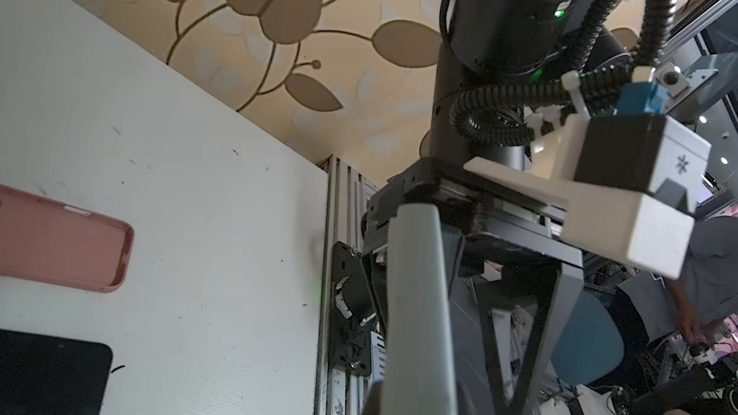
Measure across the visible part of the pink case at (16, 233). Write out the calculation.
True size ≈ 7.6 cm
Edge pixels: (8, 275), (24, 192)
Size in pixels = √((24 - 8)² + (275 - 192)²) = 85 px
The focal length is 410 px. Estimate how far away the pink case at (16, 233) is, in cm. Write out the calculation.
Distance = focal length · true size / size in pixels = 410 · 7.6 / 85 = 36.7 cm
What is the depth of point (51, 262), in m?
0.370
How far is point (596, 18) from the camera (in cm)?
21.4
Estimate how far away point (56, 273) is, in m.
0.368
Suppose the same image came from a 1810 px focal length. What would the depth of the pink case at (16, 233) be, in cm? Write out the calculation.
Distance = focal length · true size / size in pixels = 1810 · 7.6 / 85 = 161.8 cm
